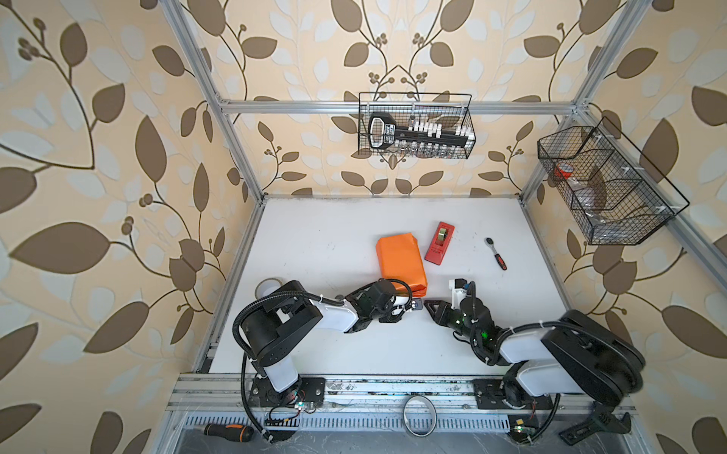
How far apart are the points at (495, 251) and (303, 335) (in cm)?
80.8
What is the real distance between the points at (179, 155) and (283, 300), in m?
0.583
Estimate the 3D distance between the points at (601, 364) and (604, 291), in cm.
51.8
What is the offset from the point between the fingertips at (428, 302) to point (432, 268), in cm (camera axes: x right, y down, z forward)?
3.9, -8.9, 12.5
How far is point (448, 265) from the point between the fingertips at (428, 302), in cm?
18.4
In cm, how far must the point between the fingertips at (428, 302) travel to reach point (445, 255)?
22.0
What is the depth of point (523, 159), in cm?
110.4
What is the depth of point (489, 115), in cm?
97.5
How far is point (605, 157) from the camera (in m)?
0.787
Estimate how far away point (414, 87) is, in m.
0.897
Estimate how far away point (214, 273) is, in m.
0.957
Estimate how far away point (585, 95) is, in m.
0.878
